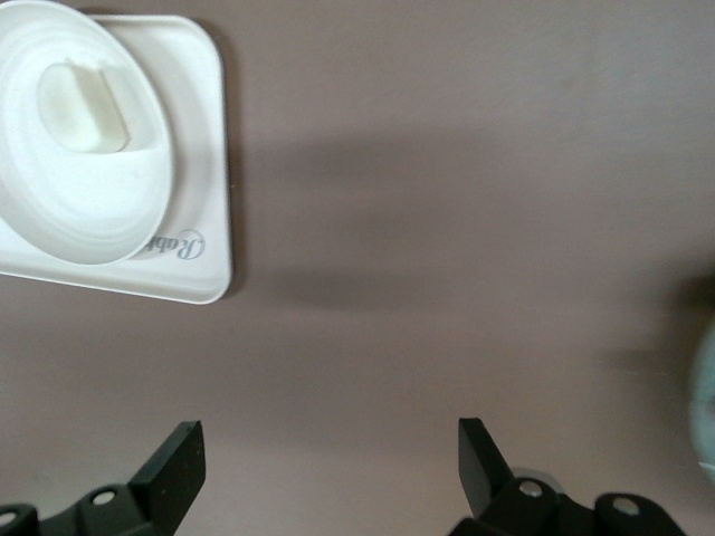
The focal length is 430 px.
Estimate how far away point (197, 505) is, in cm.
47.0
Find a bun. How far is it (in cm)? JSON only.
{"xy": [80, 107], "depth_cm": 30.8}
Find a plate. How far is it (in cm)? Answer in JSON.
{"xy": [99, 213], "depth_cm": 37.2}
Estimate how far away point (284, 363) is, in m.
0.38
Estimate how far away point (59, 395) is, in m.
0.46
